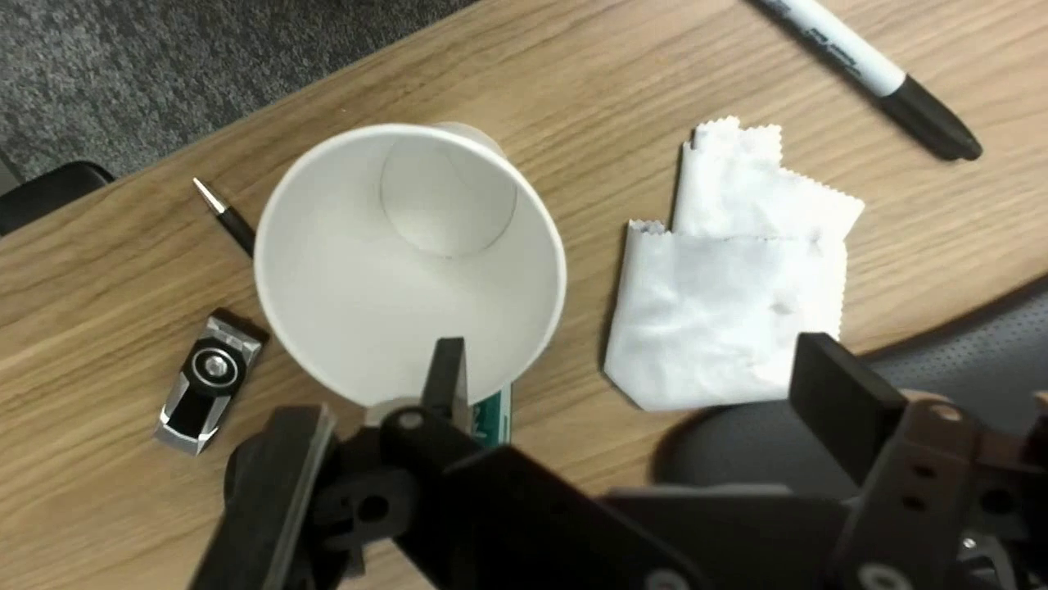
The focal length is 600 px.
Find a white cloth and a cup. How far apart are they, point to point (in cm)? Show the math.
White cloth: pixel (729, 311), depth ≈ 27.6 cm
Cup: pixel (401, 270), depth ≈ 24.8 cm
Offset across the image ≈ 14.6 cm
Depth offset = 27.6 - 24.8 = 2.8 cm
Total distance = sqrt(offset across the image^2 + depth offset^2) = sqrt(14.6^2 + 2.8^2) = 14.9 cm
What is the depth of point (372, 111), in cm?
25.5
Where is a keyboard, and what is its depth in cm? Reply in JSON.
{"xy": [974, 353], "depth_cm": 27.2}
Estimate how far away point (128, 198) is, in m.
0.27
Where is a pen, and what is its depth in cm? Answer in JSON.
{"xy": [228, 219], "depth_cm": 27.0}
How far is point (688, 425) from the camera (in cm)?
30.9
